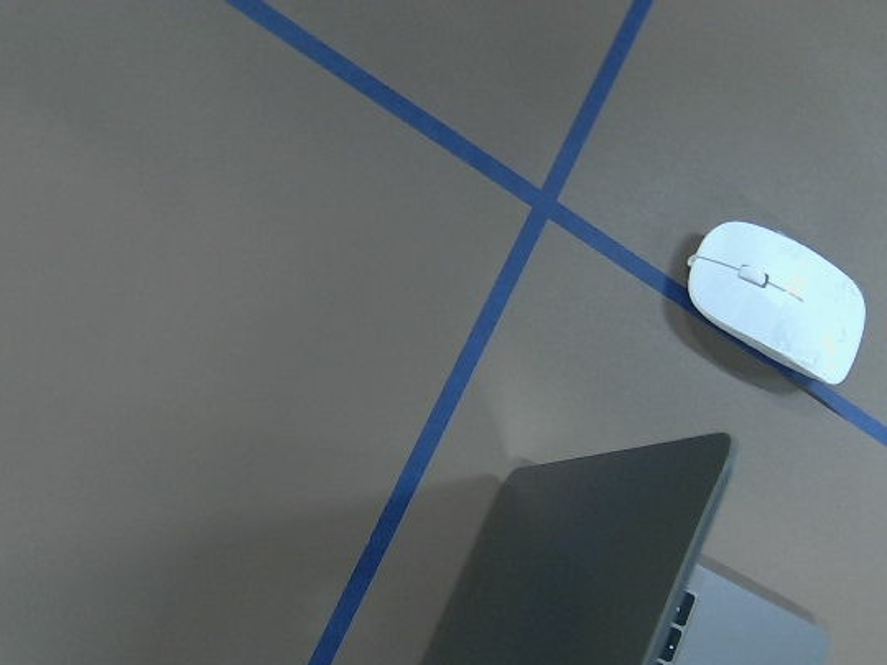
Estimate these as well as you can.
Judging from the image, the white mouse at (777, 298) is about 4.1 inches long.
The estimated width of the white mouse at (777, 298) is 2.4 inches.
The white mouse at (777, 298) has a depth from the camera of 15.0 inches.
